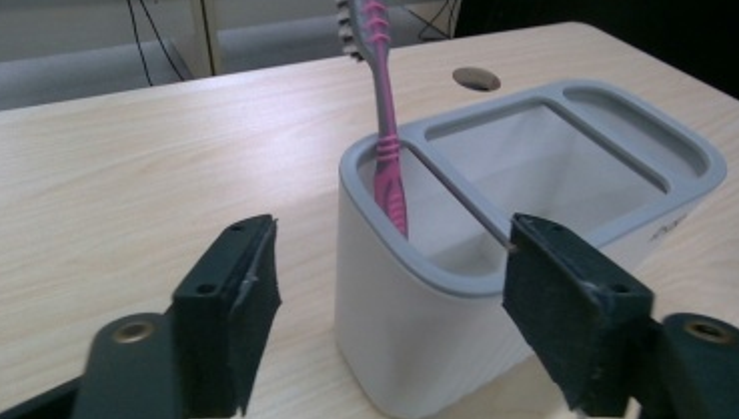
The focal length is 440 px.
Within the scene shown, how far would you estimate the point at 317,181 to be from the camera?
1.022 feet

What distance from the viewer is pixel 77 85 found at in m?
1.375

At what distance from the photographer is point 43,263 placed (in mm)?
238

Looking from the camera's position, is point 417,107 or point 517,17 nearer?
point 417,107

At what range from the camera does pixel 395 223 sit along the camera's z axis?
155 millimetres

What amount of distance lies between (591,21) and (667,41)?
0.196 meters

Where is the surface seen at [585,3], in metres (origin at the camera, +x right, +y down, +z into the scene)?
(0.554, -0.530, 1.145)

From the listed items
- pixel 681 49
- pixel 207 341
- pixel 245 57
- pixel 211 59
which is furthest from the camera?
pixel 245 57

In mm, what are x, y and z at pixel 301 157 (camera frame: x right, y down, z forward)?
(-52, -39, 329)

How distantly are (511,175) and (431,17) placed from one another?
2020mm

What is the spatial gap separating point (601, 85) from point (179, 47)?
4.719 ft

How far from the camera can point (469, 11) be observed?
1450 millimetres

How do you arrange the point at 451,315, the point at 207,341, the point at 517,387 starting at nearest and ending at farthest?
the point at 207,341 < the point at 451,315 < the point at 517,387

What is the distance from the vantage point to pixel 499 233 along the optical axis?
13.4cm

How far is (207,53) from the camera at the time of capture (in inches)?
55.53

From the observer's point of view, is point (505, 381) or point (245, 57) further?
point (245, 57)

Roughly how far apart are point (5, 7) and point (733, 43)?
1.669 meters

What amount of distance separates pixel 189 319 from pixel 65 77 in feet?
5.563

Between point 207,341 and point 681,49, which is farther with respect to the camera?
point 681,49

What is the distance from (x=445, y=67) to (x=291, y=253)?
292 mm

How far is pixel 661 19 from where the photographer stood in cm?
101.4

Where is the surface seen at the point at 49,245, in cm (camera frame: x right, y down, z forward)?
(-19.0, 2.1, 24.7)

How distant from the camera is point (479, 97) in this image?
0.424 meters
